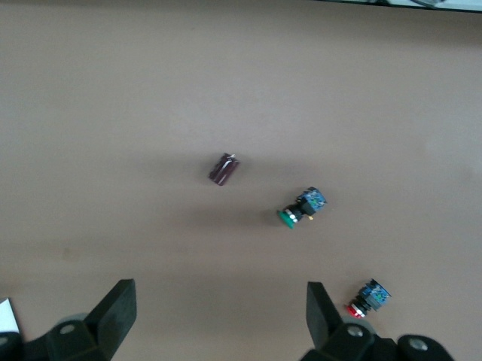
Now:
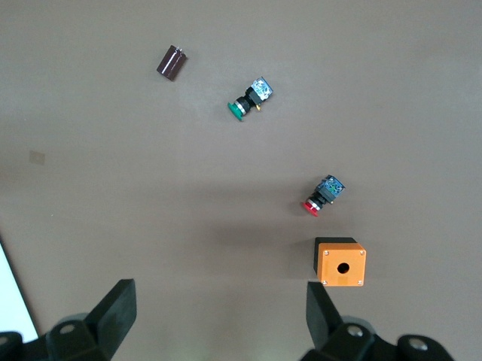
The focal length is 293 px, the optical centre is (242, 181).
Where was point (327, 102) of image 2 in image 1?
[376, 211]
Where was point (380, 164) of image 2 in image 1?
[423, 270]
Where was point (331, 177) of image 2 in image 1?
[376, 284]
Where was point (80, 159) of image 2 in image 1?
[119, 258]
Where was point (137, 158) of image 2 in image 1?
[179, 259]
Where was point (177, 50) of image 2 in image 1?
[231, 158]
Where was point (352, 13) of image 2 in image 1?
[405, 127]
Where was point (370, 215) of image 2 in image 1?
[410, 318]
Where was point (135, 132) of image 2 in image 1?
[179, 234]
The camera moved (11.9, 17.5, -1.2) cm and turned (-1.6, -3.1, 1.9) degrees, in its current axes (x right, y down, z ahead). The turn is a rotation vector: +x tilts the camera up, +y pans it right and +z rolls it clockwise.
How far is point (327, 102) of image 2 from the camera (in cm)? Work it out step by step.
Match in image 1: (376, 211)
Lens distortion: small
Without the rotation = (376, 211) rotated by (1.6, 3.1, -1.9) degrees = (396, 199)
Disparity in y = 199 − 102 = 97 px
Pixels from centre = 199 − 181 = 18 px
Depth = (focal length × move down − pixels from centre × move ahead) ÷ disparity = (293 × 17.5 − 18 × (-1.2)) ÷ 97 = (5127.5 − (-21.6)) ÷ 97 = 5149.1 ÷ 97 = 53.1 cm
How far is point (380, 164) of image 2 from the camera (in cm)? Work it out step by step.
Match in image 1: (423, 270)
Lens distortion: small
Without the rotation = (423, 270) rotated by (1.6, 3.1, -1.9) degrees = (447, 258)
Disparity in y = 258 − 164 = 94 px
Pixels from centre = 258 − 181 = 77 px
Depth = (focal length × move down − pixels from centre × move ahead) ÷ disparity = (293 × 17.5 − 77 × (-1.2)) ÷ 94 = (5127.5 − (-92.4)) ÷ 94 = 5219.9 ÷ 94 = 55.5 cm
